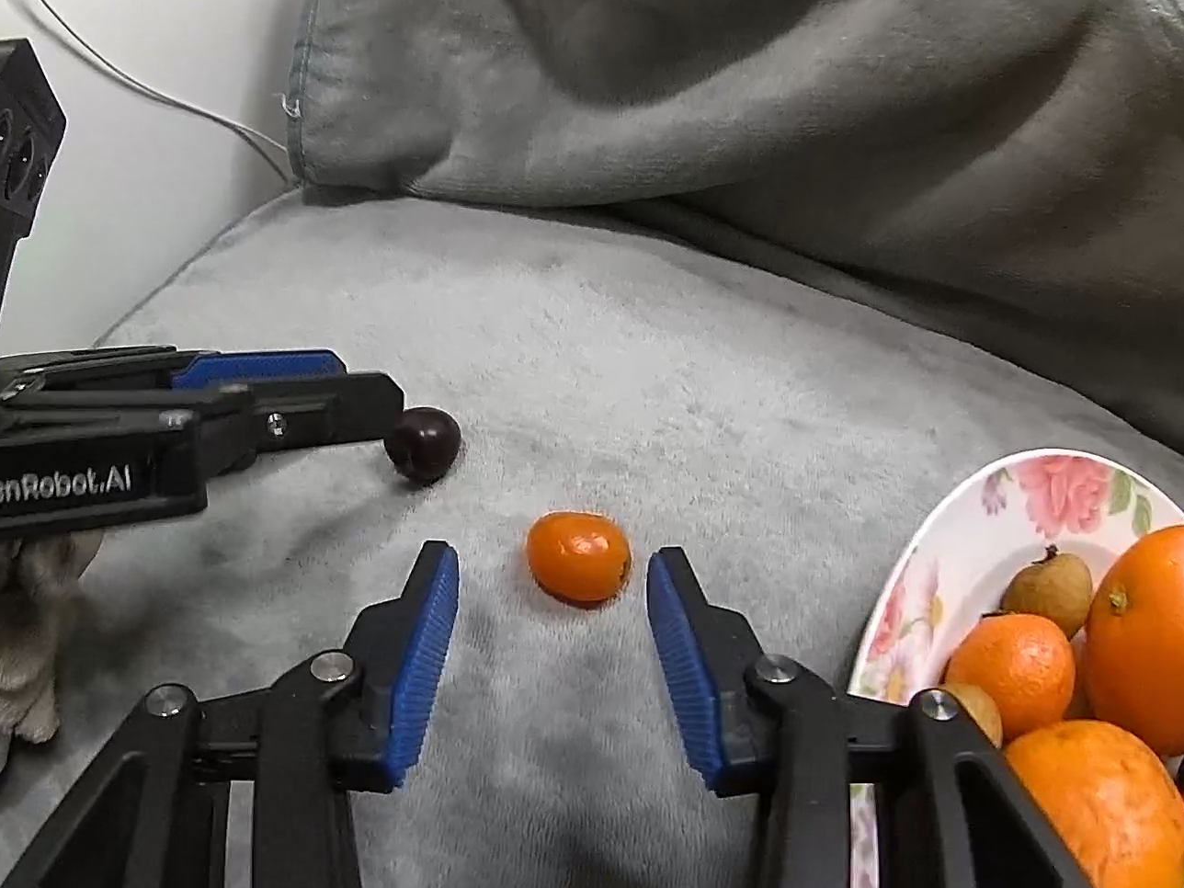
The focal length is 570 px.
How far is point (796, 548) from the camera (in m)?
0.151
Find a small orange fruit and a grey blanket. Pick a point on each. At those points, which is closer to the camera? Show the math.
Small orange fruit: pixel (576, 570), depth: about 14.1 cm
Grey blanket: pixel (680, 389), depth: about 19.6 cm
Depths: 14.1 < 19.6
Closer: small orange fruit
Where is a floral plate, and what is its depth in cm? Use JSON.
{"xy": [993, 513], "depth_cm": 12.1}
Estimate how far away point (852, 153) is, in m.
0.178
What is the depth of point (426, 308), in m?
0.242
